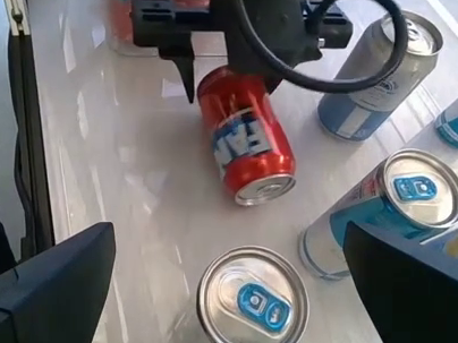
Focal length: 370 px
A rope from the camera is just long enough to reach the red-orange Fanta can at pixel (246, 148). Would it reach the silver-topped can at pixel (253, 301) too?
yes

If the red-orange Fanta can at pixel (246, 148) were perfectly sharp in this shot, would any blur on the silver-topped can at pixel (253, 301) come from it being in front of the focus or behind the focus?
in front of the focus

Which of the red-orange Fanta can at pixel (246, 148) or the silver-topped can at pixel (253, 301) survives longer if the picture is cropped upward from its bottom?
the red-orange Fanta can

